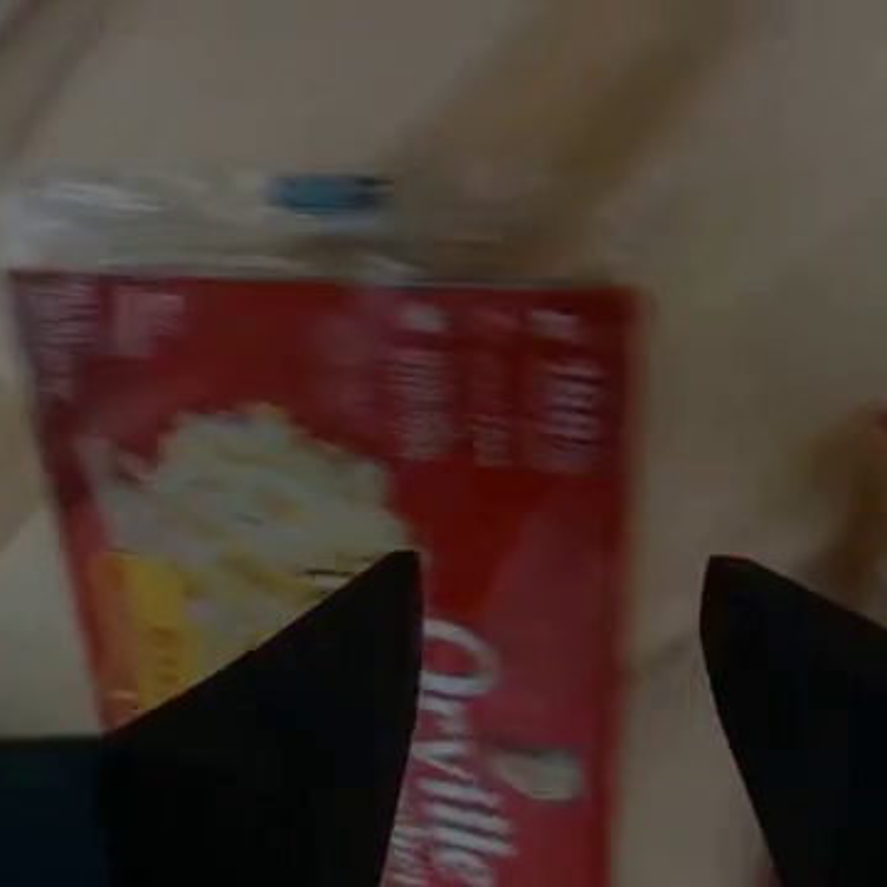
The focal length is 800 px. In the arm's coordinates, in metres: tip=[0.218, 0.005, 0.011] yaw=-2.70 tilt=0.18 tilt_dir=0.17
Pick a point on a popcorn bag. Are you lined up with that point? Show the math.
Popcorn bag: at (314, 407)
Spot straight below the gripper: (578, 560)
Offset right in the image ≈ -0.038 m
Offset up in the image ≈ 0.022 m
Image right, in the arm's axes = (cos(yaw), sin(yaw)) = (cos(-2.70), sin(-2.70)) = (-0.904, -0.427)
Image up, in the arm's axes = (-sin(yaw), cos(yaw)) = (0.427, -0.904)
Move = offset right × image right + offset up × image up = -0.038 × (-0.904, -0.427) + 0.022 × (0.427, -0.904) = (0.044, -0.004) m
Goal = tip + move = (0.218, 0.005) + (0.044, -0.004) = (0.262, 0.001) m
Length of the move = √(0.044² + (-0.004)²) = 0.044 m
Lined up (within 0.02 m)? 0.044 ≥ 0.02, so no
